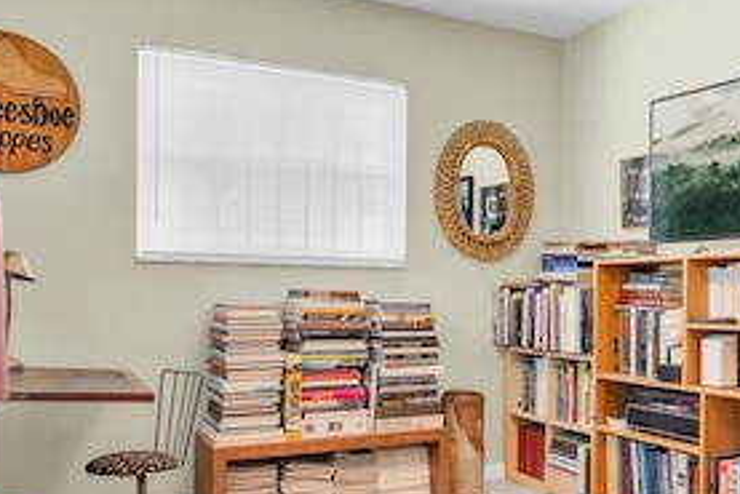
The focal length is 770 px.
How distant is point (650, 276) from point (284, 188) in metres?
1.84

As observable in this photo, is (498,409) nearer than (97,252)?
No

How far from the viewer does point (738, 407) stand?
3.06m

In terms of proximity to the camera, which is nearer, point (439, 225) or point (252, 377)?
point (252, 377)

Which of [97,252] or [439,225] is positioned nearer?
[97,252]

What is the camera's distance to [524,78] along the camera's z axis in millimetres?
4499

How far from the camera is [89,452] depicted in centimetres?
345

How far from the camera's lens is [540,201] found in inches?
178

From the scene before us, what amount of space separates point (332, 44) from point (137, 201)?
50.0 inches

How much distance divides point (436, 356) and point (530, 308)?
0.64 m

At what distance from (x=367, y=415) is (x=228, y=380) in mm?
674

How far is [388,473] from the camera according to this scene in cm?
362

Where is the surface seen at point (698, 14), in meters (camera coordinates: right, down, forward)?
(1.58, -1.10, 3.64)

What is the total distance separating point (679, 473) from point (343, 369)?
156cm

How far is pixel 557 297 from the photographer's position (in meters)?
3.90

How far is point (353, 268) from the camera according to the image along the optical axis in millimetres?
4034

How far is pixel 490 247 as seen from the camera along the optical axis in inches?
171

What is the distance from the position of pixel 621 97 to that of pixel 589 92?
291 millimetres

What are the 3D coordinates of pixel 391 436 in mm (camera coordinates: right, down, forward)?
(113, 909, 3573)

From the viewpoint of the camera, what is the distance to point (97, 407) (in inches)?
136

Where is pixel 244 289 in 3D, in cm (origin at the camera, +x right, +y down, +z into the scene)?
(-59, 22, 378)
